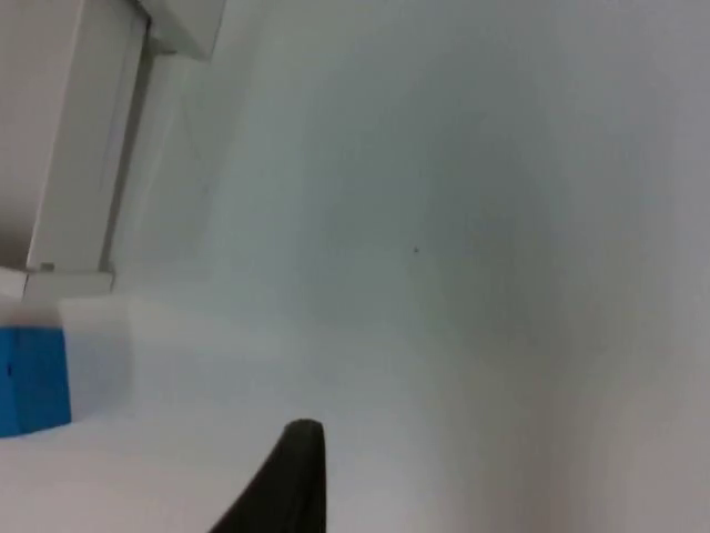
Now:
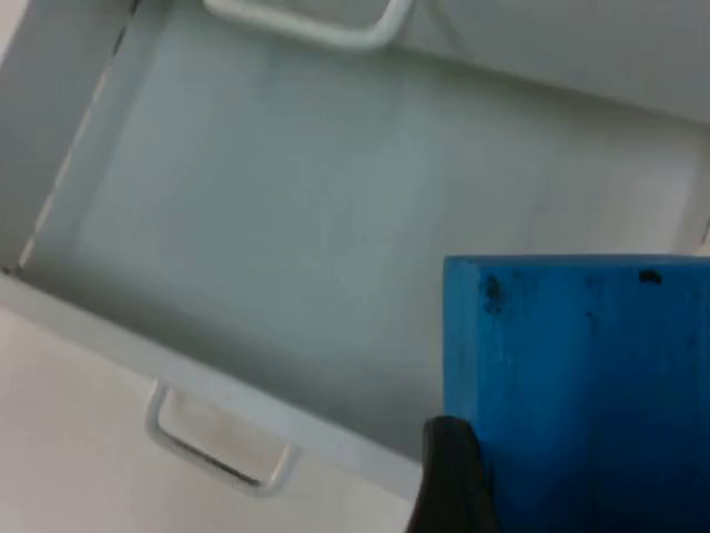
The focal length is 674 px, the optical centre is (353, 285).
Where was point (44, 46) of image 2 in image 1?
out of view
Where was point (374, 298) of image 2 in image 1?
out of view
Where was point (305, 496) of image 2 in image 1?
out of view
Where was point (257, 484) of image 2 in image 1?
out of view
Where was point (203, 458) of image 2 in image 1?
out of view
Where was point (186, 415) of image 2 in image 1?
out of view
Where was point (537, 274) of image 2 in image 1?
moved
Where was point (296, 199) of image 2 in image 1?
out of view
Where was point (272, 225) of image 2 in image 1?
out of view
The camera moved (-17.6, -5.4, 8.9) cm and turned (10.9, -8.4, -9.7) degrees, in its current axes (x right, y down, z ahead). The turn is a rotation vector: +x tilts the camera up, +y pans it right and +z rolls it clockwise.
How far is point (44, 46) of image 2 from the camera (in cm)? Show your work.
Match in image 1: out of view, so can't triangulate
Depth by eye ~ 31.5 cm
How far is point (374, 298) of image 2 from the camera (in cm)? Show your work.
Match in image 1: out of view, so can't triangulate
Depth by eye ~ 30.7 cm
